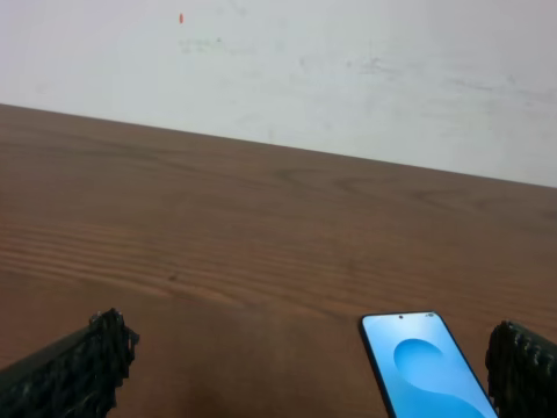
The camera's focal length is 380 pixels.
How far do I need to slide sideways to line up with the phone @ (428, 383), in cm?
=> right 8.7 centimeters
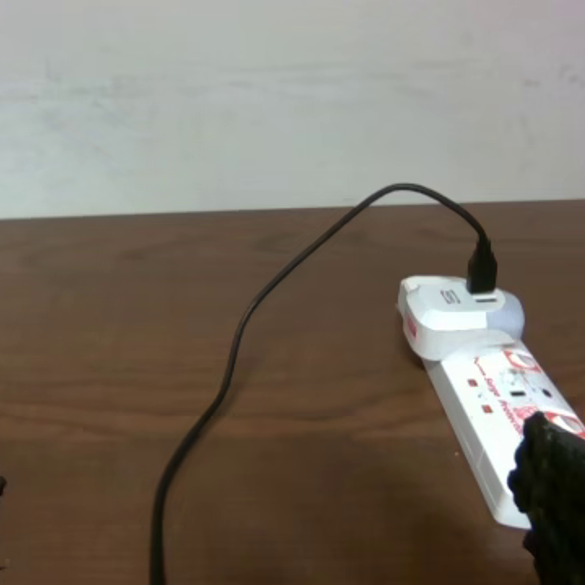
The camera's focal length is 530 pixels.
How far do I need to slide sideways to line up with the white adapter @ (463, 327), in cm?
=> right 14.0 centimeters
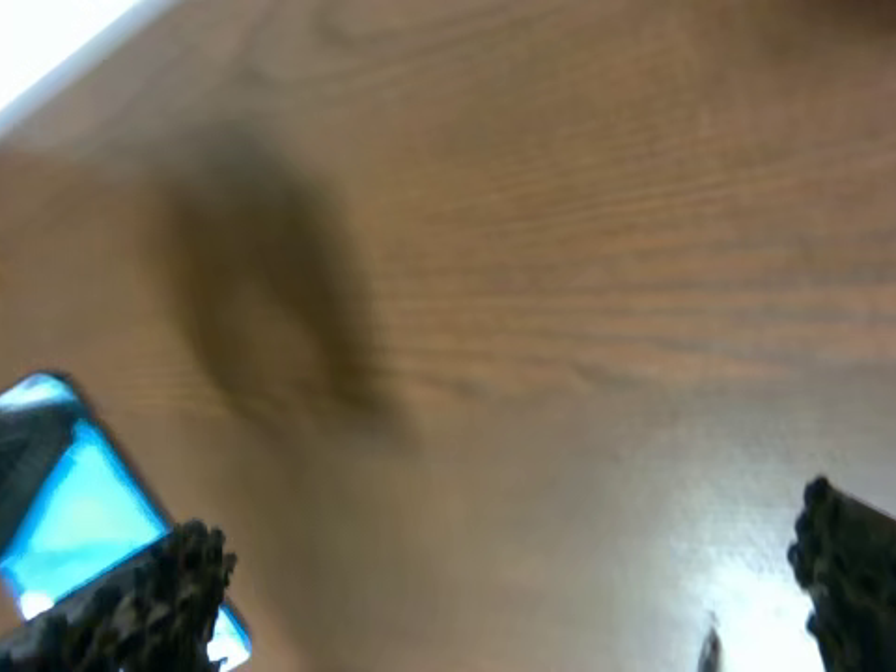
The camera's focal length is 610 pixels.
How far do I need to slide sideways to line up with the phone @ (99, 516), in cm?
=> left 17.5 centimeters
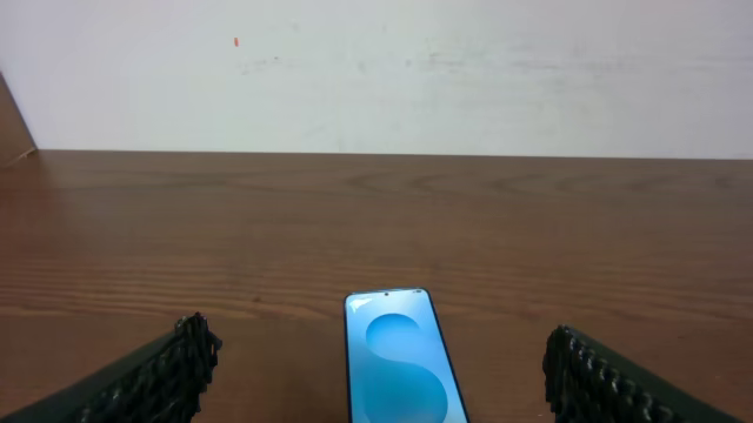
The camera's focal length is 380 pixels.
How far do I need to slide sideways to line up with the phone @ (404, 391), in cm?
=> right 1.7 centimeters
